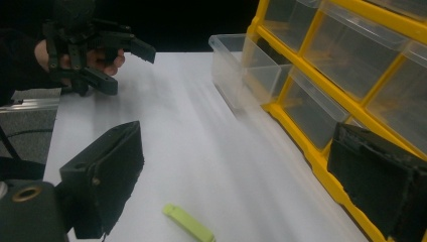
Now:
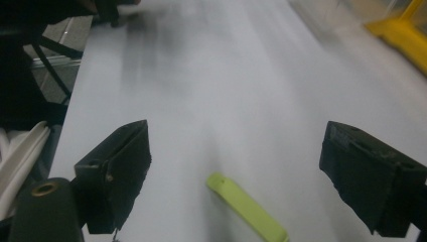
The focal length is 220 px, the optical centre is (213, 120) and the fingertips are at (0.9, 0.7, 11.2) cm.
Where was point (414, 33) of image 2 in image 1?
[282, 113]
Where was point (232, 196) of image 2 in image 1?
[180, 217]
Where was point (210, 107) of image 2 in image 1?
[164, 159]
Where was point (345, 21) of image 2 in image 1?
[250, 102]
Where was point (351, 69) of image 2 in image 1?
[253, 133]
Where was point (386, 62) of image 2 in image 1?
[271, 128]
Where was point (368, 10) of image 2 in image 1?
[261, 95]
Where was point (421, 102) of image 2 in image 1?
[289, 153]
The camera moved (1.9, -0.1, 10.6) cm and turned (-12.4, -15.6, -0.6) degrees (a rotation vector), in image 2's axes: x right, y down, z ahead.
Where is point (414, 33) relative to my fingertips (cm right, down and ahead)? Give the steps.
Same point in image 1: (282, 113)
Lens distortion: small
Corrected for the turn = (282, 113) rotated by (12.4, 15.6, 0.6) degrees = (360, 61)
Disparity in x = 360 - 414 = -54 px
Pixels from centre = 360 - 213 = 147 px
Depth = (focal length * move right - pixels from centre * move ahead) / disparity = (220 * 1.9 - 147 * 10.6) / (-54) = (418 - 1558.2) / (-54) = -1140.2 / (-54) = 21.1 cm
Right of the camera ≈ 19.5 cm
Down from the camera ≈ -8.4 cm
Offset = (right, down, depth) - fingertips = (19.5, -8.4, 21.1) - (0.9, 0.7, 11.2) = (18.6, -9.1, 9.9) cm
Between the fingers? no
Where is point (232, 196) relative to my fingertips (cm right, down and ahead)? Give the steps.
Same point in image 1: (180, 217)
Lens distortion: small
Corrected for the turn = (180, 217) rotated by (12.4, 15.6, 0.6) degrees = (240, 164)
Disparity in y = 164 - 196 = -32 px
Pixels from centre = 164 - 120 = 44 px
Depth = (focal length * move down - pixels from centre * move ahead) / disparity = (220 * (-0.1) - 44 * 10.6) / (-32) = (-22 - 466.4) / (-32) = -488.4 / (-32) = 15.3 cm
Right of the camera = (x - centre x) * depth / focal length = (232 - 213) * 15.3 / 220 = 1.3 cm
Down from the camera = (y - centre y) * depth / focal length = (196 - 120) * 15.3 / 220 = 5.3 cm
Offset = (right, down, depth) - fingertips = (1.3, 5.3, 15.3) - (0.9, 0.7, 11.2) = (0.4, 4.6, 4.1) cm
Between the fingers? no
